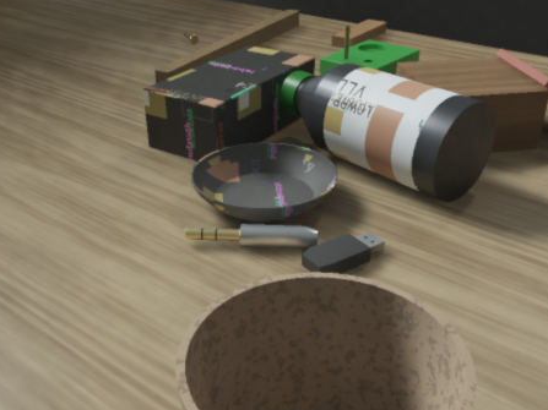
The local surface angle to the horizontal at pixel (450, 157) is 90 deg.
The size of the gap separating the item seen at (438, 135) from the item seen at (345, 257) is 1.9 in.
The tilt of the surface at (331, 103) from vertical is 28 deg.
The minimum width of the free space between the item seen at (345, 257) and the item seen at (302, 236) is 0.2 in.
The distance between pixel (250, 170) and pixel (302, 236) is 3.7 in.
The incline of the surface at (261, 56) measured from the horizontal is 0 deg.
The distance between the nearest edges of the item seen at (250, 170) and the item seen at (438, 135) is 0.5 in.
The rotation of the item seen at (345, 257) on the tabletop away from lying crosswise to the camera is 34 deg.
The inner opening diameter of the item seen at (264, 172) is 3.3 in.
